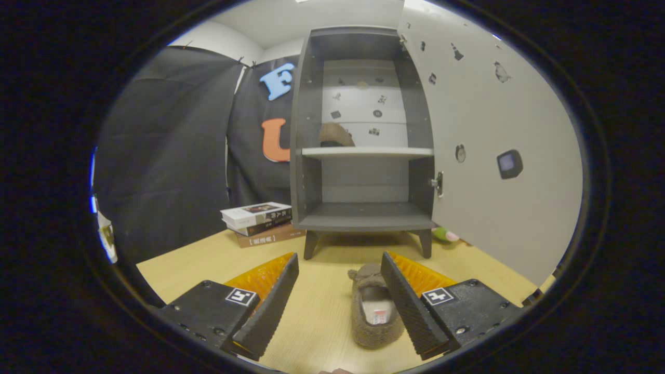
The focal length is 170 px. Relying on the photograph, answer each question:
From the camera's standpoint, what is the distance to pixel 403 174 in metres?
0.611

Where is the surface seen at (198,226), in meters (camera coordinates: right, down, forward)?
(-0.817, 0.256, 0.695)

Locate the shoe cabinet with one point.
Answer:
(363, 156)

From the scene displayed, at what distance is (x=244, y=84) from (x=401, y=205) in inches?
54.62

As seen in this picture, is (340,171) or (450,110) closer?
(450,110)

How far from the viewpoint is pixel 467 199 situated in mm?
239

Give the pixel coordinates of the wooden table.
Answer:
(197, 265)

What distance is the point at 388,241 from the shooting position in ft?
1.825

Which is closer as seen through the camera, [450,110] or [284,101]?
[450,110]

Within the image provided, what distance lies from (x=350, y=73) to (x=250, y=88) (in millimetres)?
782

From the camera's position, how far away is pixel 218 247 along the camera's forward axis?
44.2 cm

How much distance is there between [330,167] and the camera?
2.092 feet

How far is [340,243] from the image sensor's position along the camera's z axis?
544 millimetres

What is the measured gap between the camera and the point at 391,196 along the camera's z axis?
62.7cm

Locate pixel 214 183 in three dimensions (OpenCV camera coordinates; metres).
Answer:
(-0.754, -0.036, 0.820)

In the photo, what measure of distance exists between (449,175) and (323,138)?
32.7 centimetres

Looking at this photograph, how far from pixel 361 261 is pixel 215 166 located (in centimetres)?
99.4

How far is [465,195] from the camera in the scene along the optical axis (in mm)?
245
